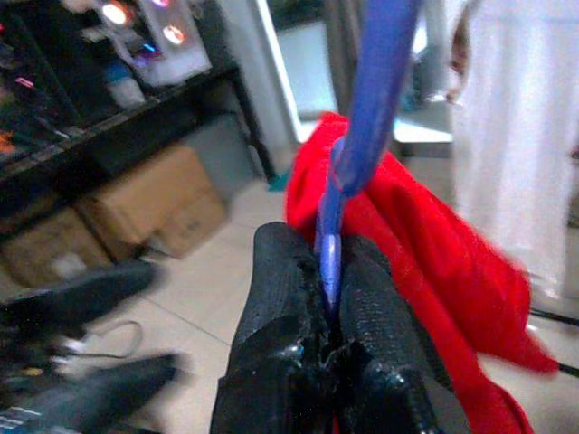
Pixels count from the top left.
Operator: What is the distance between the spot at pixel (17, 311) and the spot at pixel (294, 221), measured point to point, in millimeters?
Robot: Approximately 168 mm.
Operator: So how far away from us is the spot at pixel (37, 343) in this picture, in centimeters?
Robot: I'd say 18.0 cm.
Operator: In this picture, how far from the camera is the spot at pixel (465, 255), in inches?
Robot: The depth is 5.3 in.
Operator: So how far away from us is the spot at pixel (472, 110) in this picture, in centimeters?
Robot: Around 73.2 cm.
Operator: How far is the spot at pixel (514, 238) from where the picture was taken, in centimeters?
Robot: 72.1 cm, roughly.
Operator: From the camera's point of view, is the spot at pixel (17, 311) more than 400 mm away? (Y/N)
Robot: N
